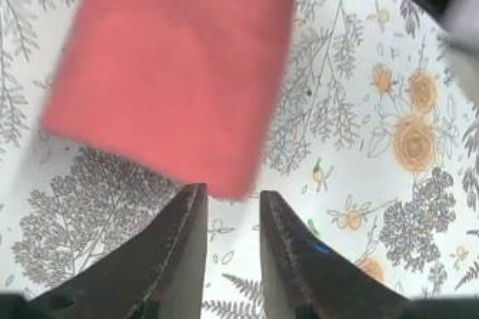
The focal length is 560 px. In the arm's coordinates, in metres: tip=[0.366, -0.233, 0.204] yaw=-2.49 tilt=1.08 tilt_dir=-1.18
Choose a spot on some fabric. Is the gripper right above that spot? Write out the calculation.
Fabric: pixel (169, 77)
Where the gripper would land: (96, 207)
Error right in the picture: about 0.009 m
Error up in the picture: about 0.053 m
Picture right, in the arm's axes = (cos(yaw), sin(yaw)) = (cos(-2.49), sin(-2.49)) = (-0.795, -0.606)
Picture up, in the arm's axes = (-sin(yaw), cos(yaw)) = (0.606, -0.795)
Move = error right * picture right + error up * picture up = 0.009 * (-0.795, -0.606) + 0.053 * (0.606, -0.795) = (0.025, -0.048) m
New position = tip + move = (0.366, -0.233) + (0.025, -0.048) = (0.391, -0.281) m
Length of the move = sqrt(0.025^2 + (-0.048)^2) = 0.054 m
Lined up (within 0.02 m)? 0.054 >= 0.02, so no
